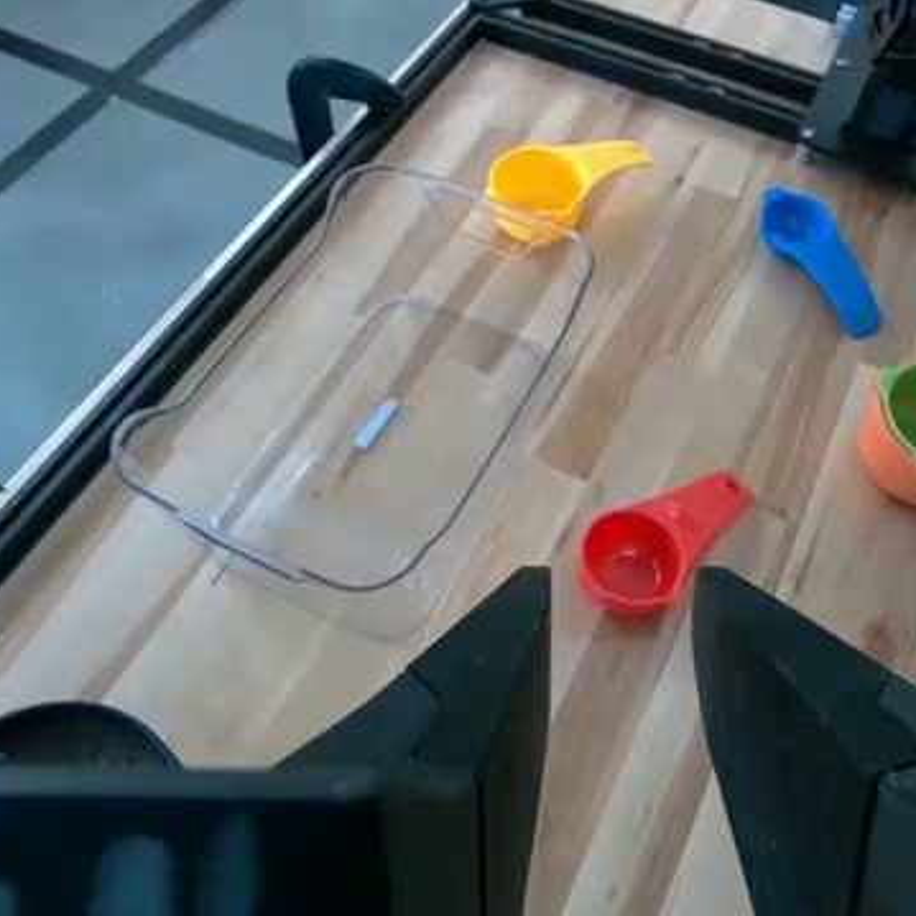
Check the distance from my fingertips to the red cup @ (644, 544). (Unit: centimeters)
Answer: The fingertips are 38.6 cm from the red cup @ (644, 544).
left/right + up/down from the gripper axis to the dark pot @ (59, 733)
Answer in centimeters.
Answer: To line the gripper up with the dark pot @ (59, 733) in its own frame, it should move 22.2 cm left and 17.1 cm down.
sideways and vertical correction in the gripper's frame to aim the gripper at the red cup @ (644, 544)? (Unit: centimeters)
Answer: The in-plane displacement from the gripper axis to the red cup @ (644, 544) amounts to 4.1 cm right and 15.8 cm down.
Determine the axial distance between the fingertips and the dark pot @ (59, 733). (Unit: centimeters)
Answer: It's 19.1 cm.
